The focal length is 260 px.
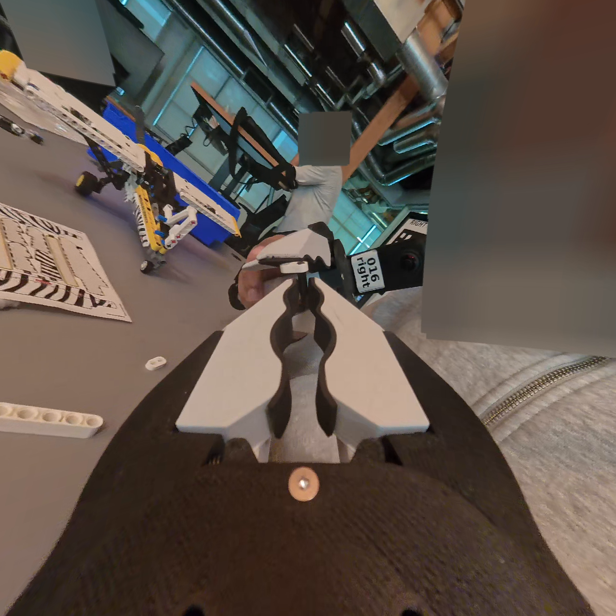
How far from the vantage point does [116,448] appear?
6.0 cm

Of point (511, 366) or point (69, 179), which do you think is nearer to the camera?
point (511, 366)

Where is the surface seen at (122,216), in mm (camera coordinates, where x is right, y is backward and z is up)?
(-272, -379, 134)

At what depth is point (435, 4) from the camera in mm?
2422

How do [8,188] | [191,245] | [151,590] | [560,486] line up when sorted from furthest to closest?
[191,245] > [8,188] > [560,486] > [151,590]

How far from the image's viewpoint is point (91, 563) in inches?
1.60

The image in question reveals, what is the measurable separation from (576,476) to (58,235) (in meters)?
0.402

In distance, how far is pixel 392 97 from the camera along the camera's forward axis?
267.0 cm

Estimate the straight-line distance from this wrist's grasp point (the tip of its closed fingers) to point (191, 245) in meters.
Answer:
0.436

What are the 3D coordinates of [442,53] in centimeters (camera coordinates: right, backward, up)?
(124.9, -239.9, 236.6)

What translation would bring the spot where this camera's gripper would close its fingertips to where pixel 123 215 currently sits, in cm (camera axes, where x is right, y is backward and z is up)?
(-27.6, -23.4, 12.4)

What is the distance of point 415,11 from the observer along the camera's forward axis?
203.0 centimetres

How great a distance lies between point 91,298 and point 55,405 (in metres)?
0.099

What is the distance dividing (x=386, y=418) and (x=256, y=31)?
5520 mm

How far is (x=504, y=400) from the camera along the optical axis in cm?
16.0

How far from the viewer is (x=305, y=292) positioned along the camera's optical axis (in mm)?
139

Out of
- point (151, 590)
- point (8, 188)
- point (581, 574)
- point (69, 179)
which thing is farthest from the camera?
point (69, 179)

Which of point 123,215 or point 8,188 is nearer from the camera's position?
point 8,188

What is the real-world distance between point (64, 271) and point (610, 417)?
1.172 feet

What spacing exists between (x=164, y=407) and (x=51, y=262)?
0.216m

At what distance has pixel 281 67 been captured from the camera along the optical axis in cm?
425.9

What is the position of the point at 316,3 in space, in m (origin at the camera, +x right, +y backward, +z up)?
(0.095, -2.992, 3.530)

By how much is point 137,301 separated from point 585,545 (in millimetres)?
321

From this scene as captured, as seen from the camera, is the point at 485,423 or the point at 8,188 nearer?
the point at 485,423

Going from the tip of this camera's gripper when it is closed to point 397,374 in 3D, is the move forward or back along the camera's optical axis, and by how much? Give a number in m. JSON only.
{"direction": "back", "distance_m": 0.074}

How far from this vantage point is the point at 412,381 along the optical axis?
0.076 meters

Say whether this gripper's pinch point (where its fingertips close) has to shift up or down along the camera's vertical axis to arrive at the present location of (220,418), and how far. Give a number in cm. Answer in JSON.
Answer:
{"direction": "down", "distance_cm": 4.3}
